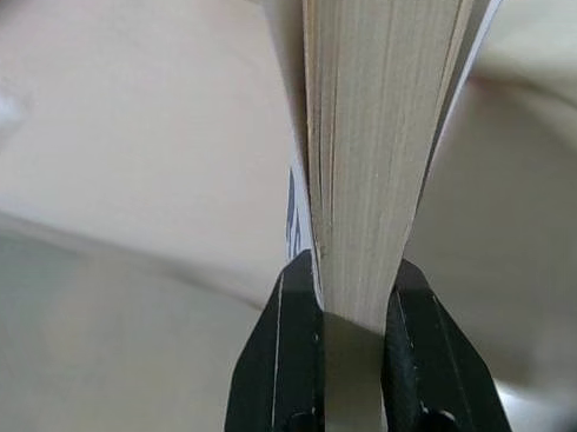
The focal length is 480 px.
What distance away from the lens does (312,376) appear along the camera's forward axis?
0.224 ft

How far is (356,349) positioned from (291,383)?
0.059ft

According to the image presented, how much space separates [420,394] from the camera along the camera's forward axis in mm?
67

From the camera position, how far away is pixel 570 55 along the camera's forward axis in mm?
230

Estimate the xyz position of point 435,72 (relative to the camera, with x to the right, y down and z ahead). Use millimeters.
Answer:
(22, -22, 71)

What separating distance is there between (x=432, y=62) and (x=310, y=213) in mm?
29

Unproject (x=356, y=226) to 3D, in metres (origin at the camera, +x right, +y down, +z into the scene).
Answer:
(0.011, 0.002, 0.076)

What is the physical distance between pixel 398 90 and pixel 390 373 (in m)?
0.045

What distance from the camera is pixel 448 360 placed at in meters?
0.071

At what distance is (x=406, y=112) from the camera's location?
73mm

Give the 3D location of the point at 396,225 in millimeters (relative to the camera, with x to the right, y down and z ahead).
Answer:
(17, 1, 75)

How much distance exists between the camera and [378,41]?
0.070 metres

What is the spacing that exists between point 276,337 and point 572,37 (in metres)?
0.229

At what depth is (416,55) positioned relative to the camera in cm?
7.0

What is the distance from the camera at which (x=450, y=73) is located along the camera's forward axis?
0.071 meters

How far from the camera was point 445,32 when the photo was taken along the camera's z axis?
69 millimetres

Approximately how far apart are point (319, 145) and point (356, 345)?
3.4 centimetres
